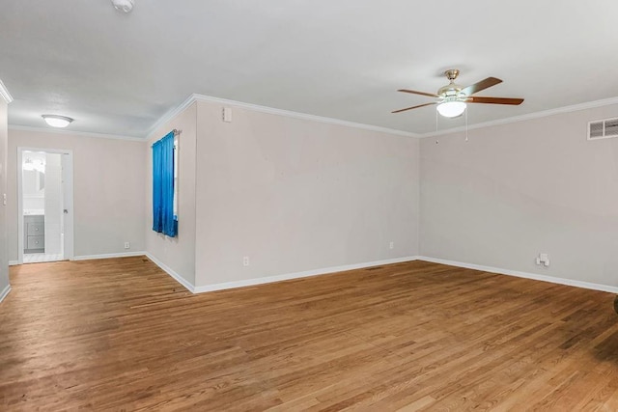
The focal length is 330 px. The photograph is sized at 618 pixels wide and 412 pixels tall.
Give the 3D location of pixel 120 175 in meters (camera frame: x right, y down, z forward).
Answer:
(-3.90, -0.64, 6.79)

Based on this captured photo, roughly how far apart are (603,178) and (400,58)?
353 cm

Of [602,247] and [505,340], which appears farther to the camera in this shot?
[602,247]

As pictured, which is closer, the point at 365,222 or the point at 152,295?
the point at 152,295

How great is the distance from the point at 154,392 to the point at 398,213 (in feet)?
17.1

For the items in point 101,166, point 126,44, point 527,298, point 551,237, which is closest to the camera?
point 126,44

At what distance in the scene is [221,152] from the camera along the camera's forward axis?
437 centimetres

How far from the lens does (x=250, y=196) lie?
4633 millimetres

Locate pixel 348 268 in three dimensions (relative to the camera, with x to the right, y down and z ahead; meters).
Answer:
(0.67, 1.08, 5.64)

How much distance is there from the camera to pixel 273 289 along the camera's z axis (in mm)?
4371

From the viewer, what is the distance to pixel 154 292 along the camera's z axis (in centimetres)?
422

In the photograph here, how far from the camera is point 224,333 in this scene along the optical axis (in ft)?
9.63

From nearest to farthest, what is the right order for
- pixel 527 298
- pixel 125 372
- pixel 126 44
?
pixel 125 372, pixel 126 44, pixel 527 298

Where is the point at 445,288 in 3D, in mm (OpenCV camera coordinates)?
(1880, 1129, 4520)

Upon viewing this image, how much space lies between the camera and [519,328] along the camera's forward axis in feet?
10.1

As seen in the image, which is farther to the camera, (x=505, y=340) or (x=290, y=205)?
(x=290, y=205)

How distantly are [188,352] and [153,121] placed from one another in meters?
4.27

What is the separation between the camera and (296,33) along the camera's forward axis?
2570 millimetres

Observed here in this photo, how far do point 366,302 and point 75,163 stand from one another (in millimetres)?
6100

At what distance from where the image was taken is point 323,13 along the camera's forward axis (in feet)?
7.57

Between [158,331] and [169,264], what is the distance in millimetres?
2505

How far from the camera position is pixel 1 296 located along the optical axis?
3801mm

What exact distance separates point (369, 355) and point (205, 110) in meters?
3.43
